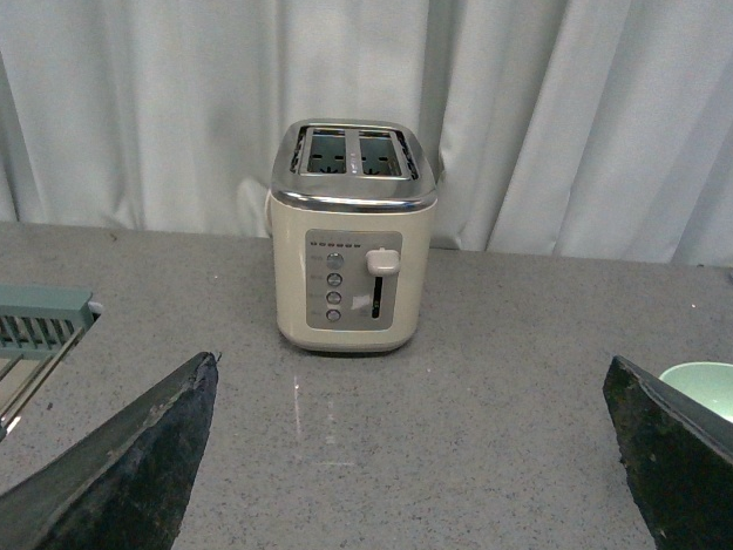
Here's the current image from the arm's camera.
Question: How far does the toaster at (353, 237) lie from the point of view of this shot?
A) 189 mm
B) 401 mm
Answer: B) 401 mm

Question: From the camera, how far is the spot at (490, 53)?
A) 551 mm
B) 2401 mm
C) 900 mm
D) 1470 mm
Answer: A) 551 mm

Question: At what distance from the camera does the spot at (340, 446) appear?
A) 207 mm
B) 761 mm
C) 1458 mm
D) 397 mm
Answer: D) 397 mm

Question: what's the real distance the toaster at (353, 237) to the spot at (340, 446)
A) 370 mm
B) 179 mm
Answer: B) 179 mm

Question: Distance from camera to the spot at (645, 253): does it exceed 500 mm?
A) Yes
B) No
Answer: A) Yes

